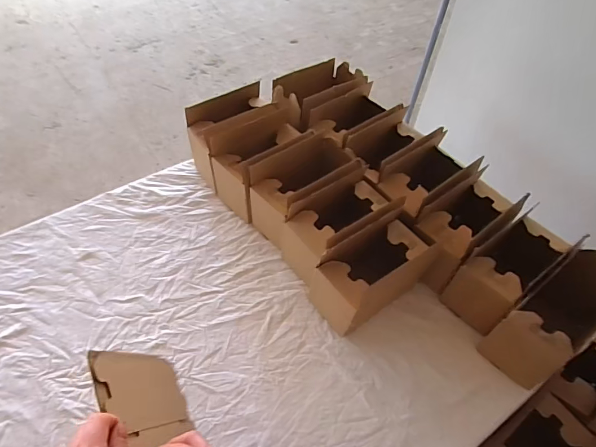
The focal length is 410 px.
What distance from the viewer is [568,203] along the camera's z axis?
115.5cm

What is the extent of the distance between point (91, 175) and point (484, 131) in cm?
176.4

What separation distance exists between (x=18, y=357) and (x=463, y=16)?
1.263 m

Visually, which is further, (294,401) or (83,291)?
(83,291)

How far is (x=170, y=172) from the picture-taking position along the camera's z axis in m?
0.999

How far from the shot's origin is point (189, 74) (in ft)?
7.936

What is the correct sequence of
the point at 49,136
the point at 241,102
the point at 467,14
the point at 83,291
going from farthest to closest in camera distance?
the point at 49,136 > the point at 467,14 > the point at 241,102 > the point at 83,291

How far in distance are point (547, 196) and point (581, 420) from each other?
636mm

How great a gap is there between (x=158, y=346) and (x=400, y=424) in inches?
17.24

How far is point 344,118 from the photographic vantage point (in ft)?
3.021

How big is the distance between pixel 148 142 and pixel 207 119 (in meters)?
1.459

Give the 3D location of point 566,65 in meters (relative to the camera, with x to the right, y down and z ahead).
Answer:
(0.664, -0.392, 1.017)

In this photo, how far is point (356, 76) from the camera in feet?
3.226

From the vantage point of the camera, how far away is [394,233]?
0.762 meters

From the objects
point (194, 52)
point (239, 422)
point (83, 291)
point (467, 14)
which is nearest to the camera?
point (239, 422)

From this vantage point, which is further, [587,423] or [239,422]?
[587,423]

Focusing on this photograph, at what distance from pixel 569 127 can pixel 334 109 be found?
25.55 inches

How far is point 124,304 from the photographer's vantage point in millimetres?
779

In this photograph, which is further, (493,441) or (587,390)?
(587,390)

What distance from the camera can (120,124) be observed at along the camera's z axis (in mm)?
2145

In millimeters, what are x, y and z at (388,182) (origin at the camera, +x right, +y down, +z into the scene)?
(179, -82, 814)

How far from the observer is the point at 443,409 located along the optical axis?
698 mm

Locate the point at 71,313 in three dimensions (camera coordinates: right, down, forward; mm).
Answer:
(-427, 170, 762)
